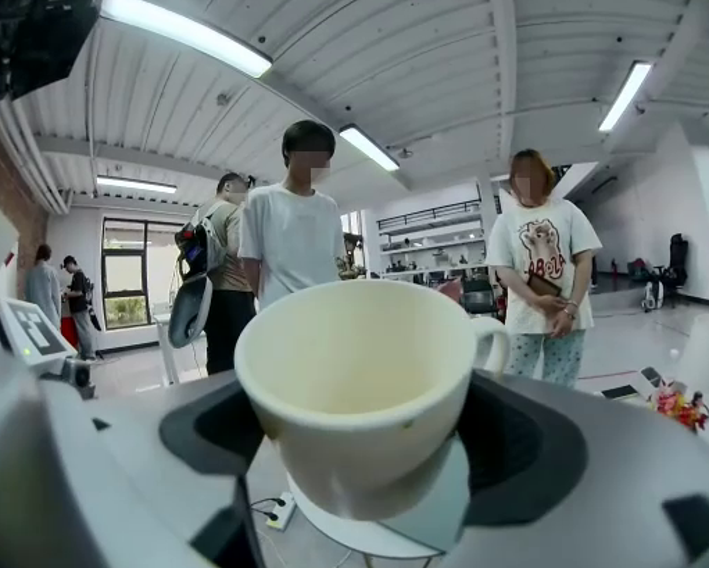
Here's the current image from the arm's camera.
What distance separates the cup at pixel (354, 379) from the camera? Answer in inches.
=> 4
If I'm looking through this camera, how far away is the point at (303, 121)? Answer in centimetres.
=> 68
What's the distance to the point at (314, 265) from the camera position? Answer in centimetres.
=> 76
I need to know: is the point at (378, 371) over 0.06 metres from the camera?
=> Yes.
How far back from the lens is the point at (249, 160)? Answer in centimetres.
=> 265
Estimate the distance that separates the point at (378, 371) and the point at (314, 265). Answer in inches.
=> 27
